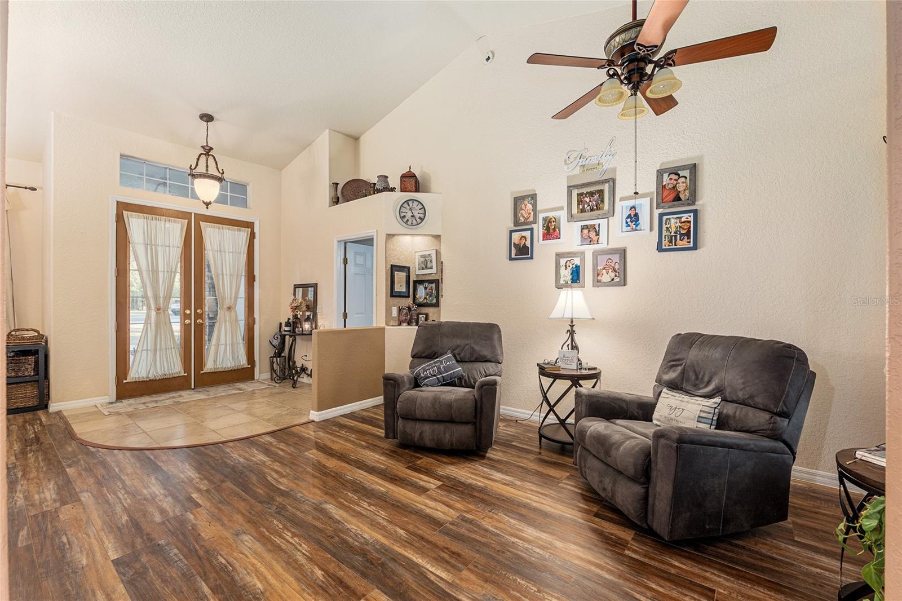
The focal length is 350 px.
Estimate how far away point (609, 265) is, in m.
3.12
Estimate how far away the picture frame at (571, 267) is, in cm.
334.1
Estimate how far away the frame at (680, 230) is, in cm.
282.0
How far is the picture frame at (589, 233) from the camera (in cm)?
319.5
